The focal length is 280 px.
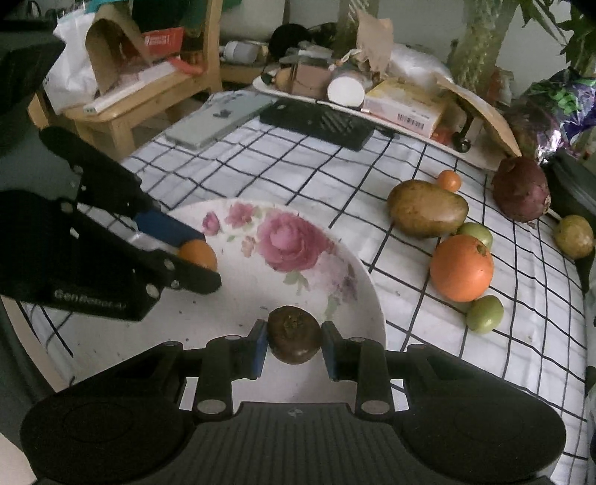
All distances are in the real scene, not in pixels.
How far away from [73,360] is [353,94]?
1.446 feet

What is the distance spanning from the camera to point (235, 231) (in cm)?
21.5

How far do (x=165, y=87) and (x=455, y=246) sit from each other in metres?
0.747

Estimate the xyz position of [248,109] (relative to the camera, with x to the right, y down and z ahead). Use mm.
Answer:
(-67, -214, 355)

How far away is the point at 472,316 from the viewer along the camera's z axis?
177 millimetres

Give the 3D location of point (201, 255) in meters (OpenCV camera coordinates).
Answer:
(-0.063, -0.003, 0.180)

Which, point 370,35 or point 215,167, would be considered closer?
point 215,167

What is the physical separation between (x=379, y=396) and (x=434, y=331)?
0.150 m

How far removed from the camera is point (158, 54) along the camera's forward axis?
0.566 meters

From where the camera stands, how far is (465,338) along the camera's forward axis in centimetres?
18.1

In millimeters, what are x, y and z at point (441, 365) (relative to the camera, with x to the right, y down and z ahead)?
(45, 32, 73)

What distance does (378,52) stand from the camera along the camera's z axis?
0.337 metres

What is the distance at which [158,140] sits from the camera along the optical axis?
1.073 ft

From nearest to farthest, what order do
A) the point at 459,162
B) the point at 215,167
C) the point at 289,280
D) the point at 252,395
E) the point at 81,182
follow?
the point at 81,182, the point at 252,395, the point at 289,280, the point at 215,167, the point at 459,162

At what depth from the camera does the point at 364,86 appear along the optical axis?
34.2 centimetres

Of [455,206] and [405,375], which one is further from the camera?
[455,206]

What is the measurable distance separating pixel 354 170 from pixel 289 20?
91.2 cm

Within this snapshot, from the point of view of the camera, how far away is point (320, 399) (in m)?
0.150

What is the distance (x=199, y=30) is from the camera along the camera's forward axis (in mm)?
573

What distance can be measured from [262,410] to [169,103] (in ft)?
2.646

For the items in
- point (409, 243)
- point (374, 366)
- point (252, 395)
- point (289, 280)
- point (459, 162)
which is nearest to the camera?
point (374, 366)

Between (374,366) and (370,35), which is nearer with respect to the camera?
(374,366)

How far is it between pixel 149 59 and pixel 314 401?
840 millimetres
